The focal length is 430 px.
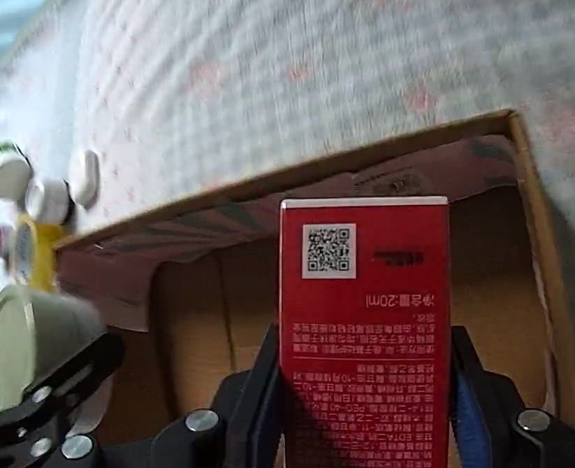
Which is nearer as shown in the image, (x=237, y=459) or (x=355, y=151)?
(x=237, y=459)

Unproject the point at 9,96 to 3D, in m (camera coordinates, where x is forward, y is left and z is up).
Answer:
(0.645, 0.530, 0.245)

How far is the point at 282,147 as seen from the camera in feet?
0.98

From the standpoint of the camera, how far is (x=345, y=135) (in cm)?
27.3

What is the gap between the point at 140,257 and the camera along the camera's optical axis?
31.1 cm

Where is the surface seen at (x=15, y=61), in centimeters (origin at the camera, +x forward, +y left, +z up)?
(64.6, 53.4, 31.5)

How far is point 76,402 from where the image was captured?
13.8cm

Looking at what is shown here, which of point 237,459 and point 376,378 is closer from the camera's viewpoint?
point 237,459

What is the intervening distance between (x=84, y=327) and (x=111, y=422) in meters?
0.16

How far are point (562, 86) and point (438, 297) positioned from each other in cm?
18.8

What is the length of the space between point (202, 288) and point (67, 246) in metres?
0.11

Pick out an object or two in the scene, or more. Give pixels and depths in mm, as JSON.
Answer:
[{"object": "tall red carton", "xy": [363, 381], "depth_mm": 92}, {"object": "green jar", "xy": [28, 338], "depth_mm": 160}]

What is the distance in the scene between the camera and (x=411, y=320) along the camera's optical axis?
0.296 feet

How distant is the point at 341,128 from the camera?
27.5 cm

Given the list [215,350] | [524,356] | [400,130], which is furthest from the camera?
[215,350]

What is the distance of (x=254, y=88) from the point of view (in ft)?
1.05

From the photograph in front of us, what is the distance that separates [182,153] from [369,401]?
30.7 cm

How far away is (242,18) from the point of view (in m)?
0.34
